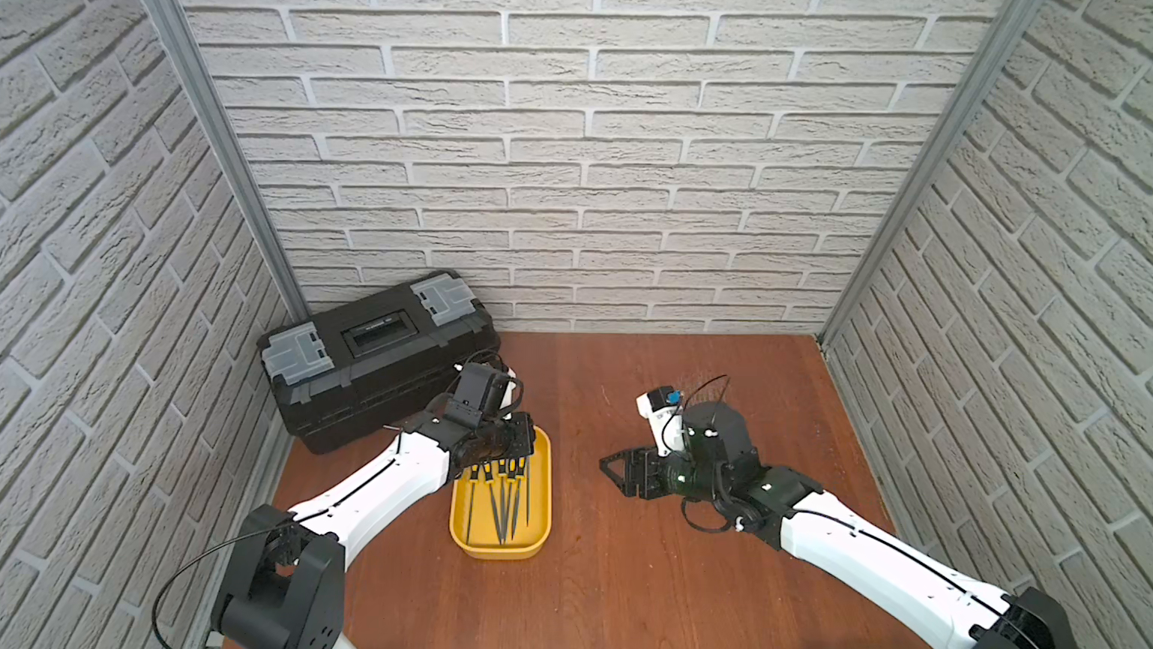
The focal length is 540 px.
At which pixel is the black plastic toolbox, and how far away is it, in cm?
(334, 374), 93.3 cm
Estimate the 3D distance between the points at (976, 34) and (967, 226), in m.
0.274
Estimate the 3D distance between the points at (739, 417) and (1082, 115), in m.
0.591
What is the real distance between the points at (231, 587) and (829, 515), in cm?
55.2
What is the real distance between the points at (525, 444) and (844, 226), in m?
0.780
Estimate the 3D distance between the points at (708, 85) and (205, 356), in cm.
91.7
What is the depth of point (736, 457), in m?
0.619
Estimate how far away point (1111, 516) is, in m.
0.641
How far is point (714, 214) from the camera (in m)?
1.041
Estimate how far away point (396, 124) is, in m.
0.912
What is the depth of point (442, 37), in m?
0.805
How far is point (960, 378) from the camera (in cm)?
87.5
